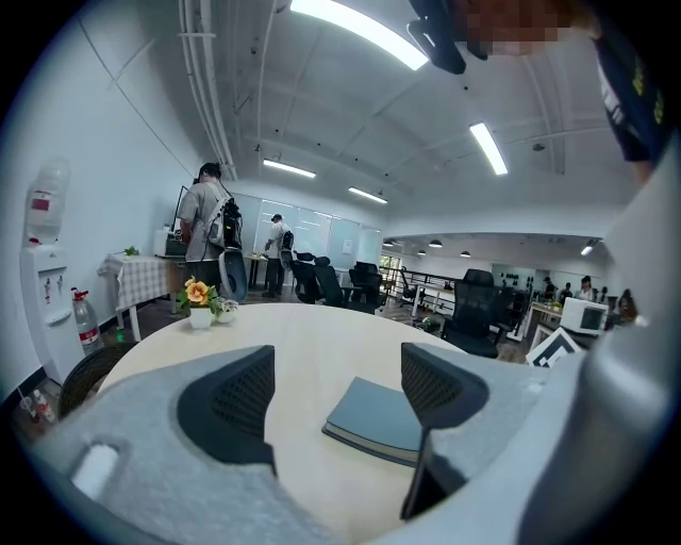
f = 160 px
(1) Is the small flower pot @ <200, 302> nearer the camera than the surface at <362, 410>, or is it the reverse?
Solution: the surface at <362, 410>
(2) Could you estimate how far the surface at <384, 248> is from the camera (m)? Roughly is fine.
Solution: about 5.69 m
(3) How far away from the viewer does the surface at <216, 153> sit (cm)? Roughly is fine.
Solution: about 220 cm
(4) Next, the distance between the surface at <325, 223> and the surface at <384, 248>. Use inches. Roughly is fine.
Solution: about 93 in
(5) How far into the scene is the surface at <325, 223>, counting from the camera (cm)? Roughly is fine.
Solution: about 482 cm
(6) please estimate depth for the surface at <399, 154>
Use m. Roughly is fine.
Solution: about 3.23 m
